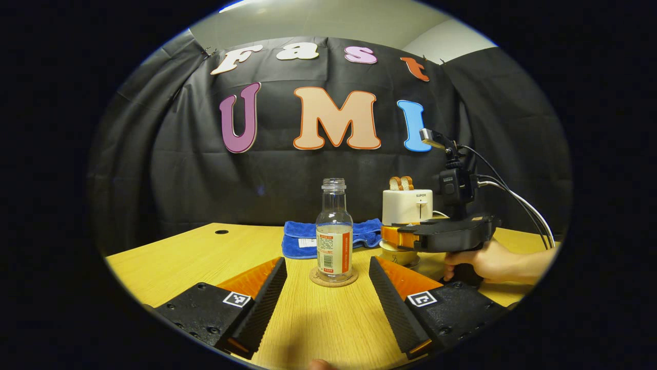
Estimate how far from the lens the spot at (x=368, y=230) is. Reply in plain English.
The spot at (x=368, y=230) lies at roughly 46.6 cm from the camera.
Would you say the spot at (x=437, y=204) is behind the spot at (x=247, y=245), depth-wise, from the camera's view? Write 1 for yes and 0 for no.
1
So how far away from us is the spot at (x=343, y=232) in this picture? Reply in plain English.
From the viewpoint of this photo, the spot at (x=343, y=232) is 25.2 cm away.
The spot at (x=264, y=187) and the spot at (x=437, y=204): distance? Reply in plain English.
The real-world distance between the spot at (x=264, y=187) and the spot at (x=437, y=204) is approximately 75.9 cm.
Please estimate how far the spot at (x=343, y=232) lies from the spot at (x=257, y=135). Reply in plain English.
The direct distance between the spot at (x=343, y=232) and the spot at (x=257, y=135) works out to 56.5 cm.
What distance is there between the spot at (x=247, y=245) and the spot at (x=213, y=172)? Reply in plain English.
From the spot at (x=247, y=245) to the spot at (x=213, y=172) it is 41.6 cm.
Camera-to-spot at (x=257, y=135) range? Reply in plain English.
The spot at (x=257, y=135) lies at roughly 59.8 cm from the camera.
From the camera, how far is the spot at (x=213, y=172)? Reply in plain English.
The camera is separated from the spot at (x=213, y=172) by 60.3 cm.
